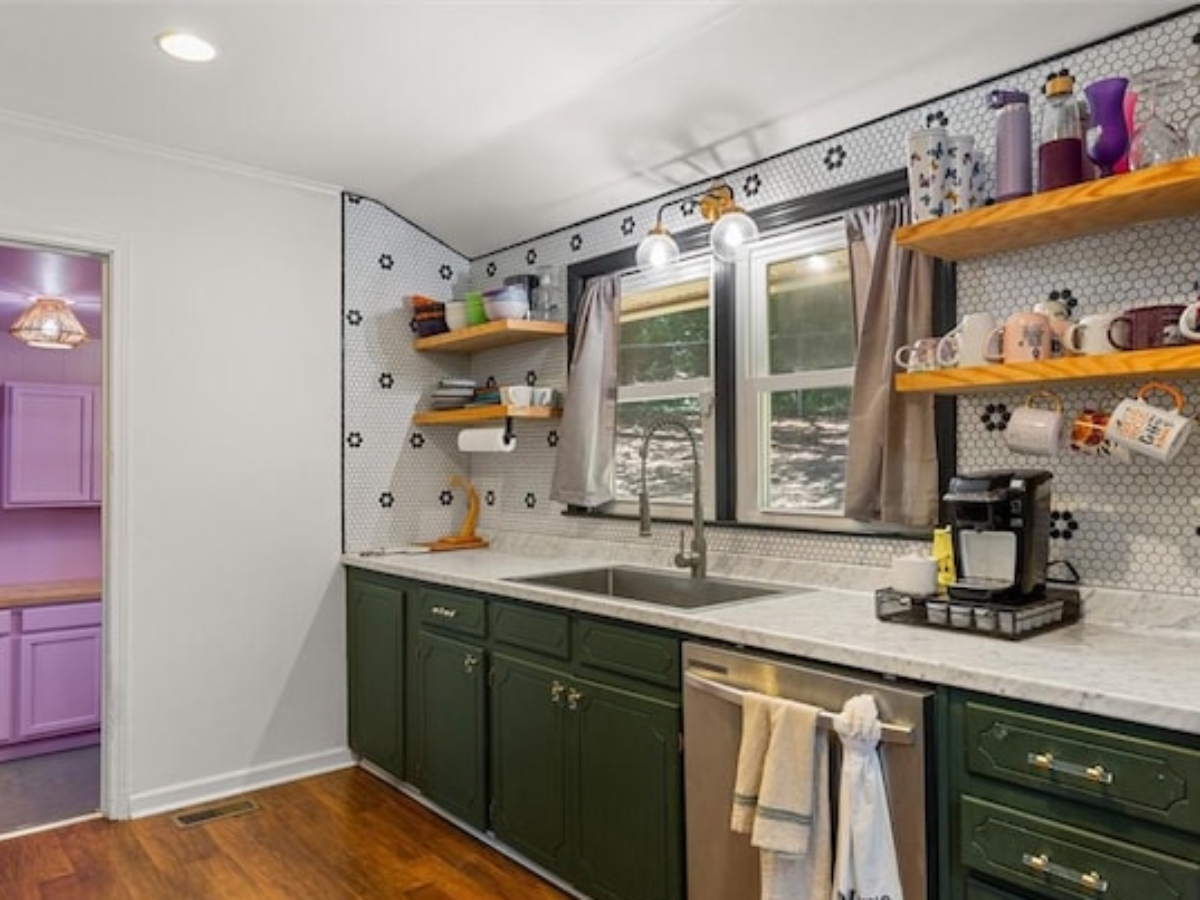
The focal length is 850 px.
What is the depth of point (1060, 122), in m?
1.800
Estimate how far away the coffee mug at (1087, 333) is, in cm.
179.6
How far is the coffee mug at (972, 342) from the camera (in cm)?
195.7
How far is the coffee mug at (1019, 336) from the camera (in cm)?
186.0
